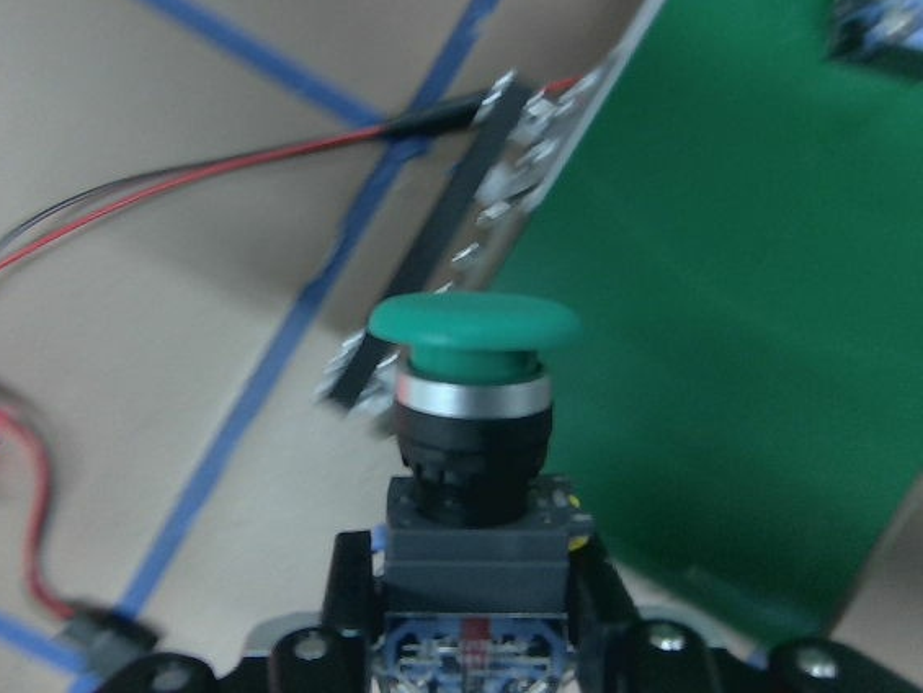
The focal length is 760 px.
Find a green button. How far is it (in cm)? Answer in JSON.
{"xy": [468, 337], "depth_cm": 12.6}
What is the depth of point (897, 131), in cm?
22.3
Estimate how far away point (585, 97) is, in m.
0.23
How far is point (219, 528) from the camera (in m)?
0.29
